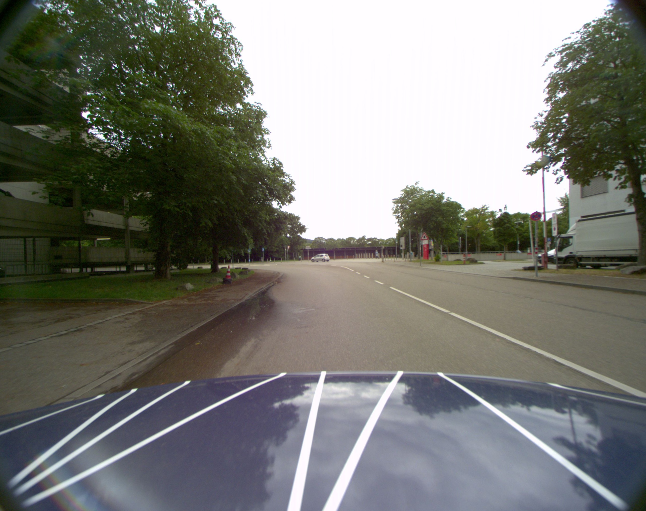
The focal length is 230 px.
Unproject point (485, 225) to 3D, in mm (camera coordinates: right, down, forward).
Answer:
(33625, -6721, 47176)

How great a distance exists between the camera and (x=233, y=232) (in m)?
14.9

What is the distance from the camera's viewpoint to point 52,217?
1031cm

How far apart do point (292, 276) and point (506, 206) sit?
3001 cm

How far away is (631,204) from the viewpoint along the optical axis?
374 inches

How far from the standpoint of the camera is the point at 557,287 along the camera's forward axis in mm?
8742

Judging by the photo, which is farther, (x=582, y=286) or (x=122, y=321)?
(x=582, y=286)

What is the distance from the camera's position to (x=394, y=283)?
11.9 meters

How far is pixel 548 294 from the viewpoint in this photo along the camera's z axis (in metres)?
7.68

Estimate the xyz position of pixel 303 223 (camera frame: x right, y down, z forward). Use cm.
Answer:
(-637, -1042, 6831)

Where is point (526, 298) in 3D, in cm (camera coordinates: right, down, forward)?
(639, 128, 716)

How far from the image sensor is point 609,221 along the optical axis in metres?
14.1

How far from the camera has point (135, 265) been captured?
2106 cm

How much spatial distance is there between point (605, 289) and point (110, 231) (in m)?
32.1

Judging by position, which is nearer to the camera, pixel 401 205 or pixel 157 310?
pixel 157 310

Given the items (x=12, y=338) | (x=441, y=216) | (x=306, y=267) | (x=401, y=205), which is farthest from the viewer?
(x=401, y=205)

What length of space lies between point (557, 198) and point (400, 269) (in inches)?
1805

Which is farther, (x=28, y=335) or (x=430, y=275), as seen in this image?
(x=430, y=275)

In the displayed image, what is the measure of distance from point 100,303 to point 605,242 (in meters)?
26.1

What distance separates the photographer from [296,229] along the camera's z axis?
69.4 m

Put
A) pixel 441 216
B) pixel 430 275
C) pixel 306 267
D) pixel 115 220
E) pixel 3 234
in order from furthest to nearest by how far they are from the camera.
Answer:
pixel 306 267
pixel 441 216
pixel 115 220
pixel 430 275
pixel 3 234

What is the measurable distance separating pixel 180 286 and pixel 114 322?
18.8 feet

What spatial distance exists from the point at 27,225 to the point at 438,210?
93.0 ft
